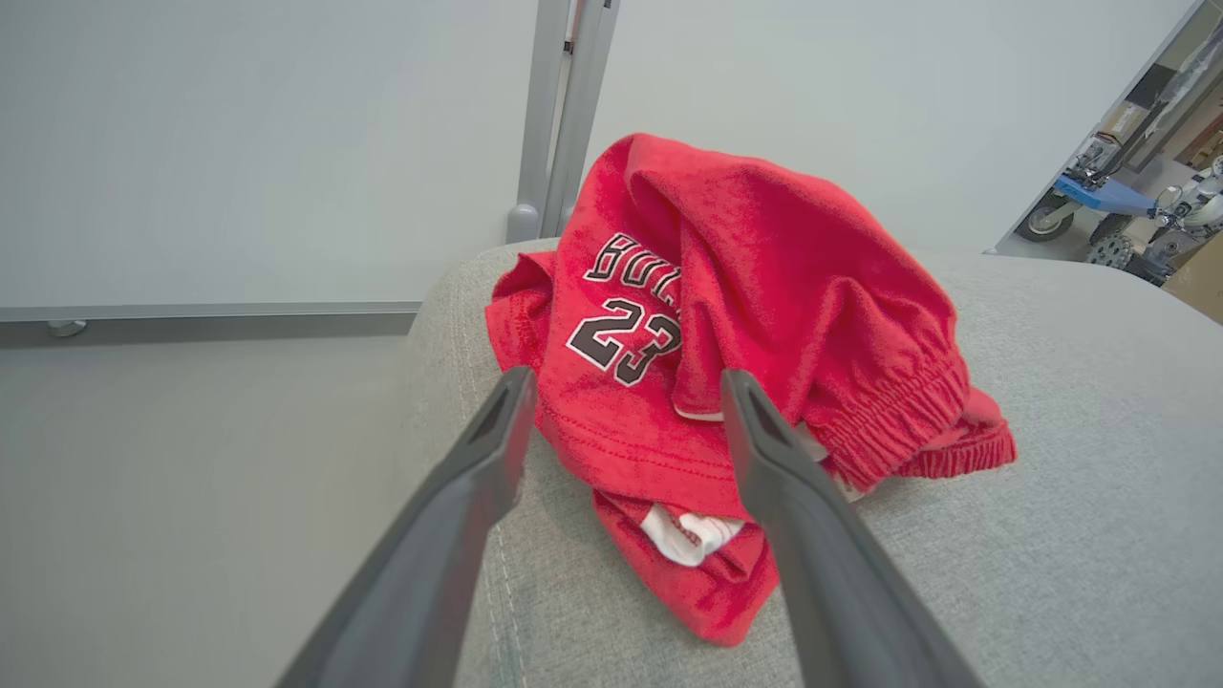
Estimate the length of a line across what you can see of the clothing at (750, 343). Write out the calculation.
Physical size ≈ 12.5 cm
Edges: (565, 467), (899, 245)
Apparent size = √((899 - 565)² + (467 - 245)²) = 401 px
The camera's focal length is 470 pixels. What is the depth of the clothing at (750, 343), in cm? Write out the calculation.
Depth = focal length · physical size / apparent size = 470 · 12.5 / 401 = 14.7 cm
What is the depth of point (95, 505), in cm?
43.4
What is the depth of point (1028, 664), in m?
0.171
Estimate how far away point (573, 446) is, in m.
0.150
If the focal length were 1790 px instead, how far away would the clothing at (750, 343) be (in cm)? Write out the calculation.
Depth = focal length · physical size / apparent size = 1790 · 12.5 / 401 = 55.8 cm
